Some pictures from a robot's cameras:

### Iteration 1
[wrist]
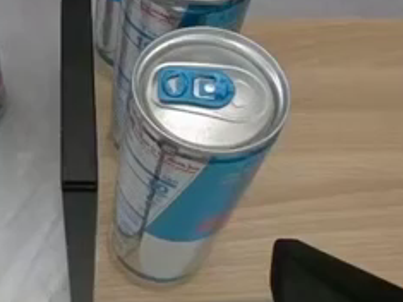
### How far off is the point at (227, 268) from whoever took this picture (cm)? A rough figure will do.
Close to 29cm.

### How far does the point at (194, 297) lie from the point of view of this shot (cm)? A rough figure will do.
It's roughly 28cm from the lens.

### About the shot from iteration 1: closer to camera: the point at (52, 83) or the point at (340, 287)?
The point at (340, 287) is in front.

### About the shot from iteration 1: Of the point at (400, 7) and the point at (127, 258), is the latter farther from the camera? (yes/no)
No


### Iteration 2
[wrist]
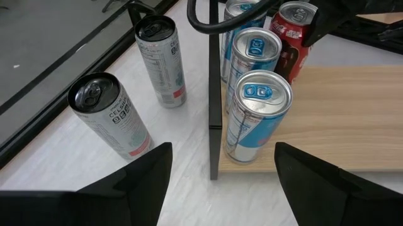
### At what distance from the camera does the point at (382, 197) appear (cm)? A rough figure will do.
5cm or so.

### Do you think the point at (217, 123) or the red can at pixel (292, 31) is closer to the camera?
Closer: the point at (217, 123)

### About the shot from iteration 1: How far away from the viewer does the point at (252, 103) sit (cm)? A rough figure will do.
About 19cm from the camera.

